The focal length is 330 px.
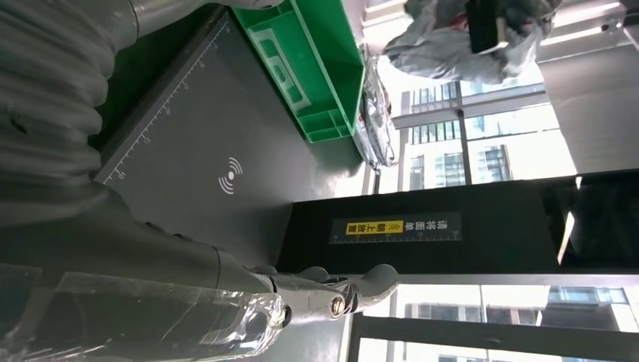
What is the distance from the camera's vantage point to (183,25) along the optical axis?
0.46 m

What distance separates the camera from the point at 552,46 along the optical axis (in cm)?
344.9

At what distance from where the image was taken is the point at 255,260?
0.51 metres
